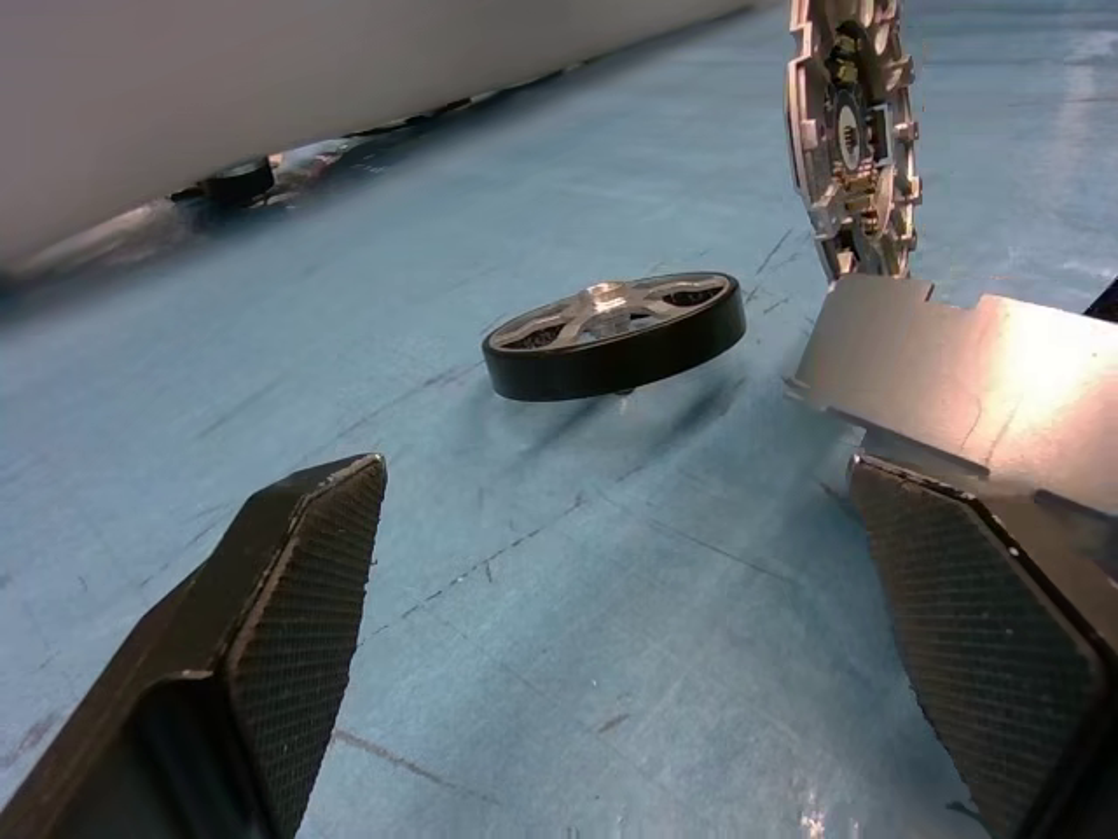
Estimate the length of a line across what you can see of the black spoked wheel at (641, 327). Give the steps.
Actual size: about 7.4 cm
Edge pixels: (491, 378), (739, 295)
Apparent size = sqrt((739 - 491)^2 + (378 - 295)^2) = 262 px
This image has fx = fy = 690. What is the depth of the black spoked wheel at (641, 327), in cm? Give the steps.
Depth = focal length * actual size / apparent size = 690 * 7.4 / 262 = 19.5 cm
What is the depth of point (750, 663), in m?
0.141
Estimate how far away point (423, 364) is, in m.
0.262
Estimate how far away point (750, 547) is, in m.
0.165
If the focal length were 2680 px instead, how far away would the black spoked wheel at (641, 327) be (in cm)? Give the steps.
Depth = focal length * actual size / apparent size = 2680 * 7.4 / 262 = 75.7 cm
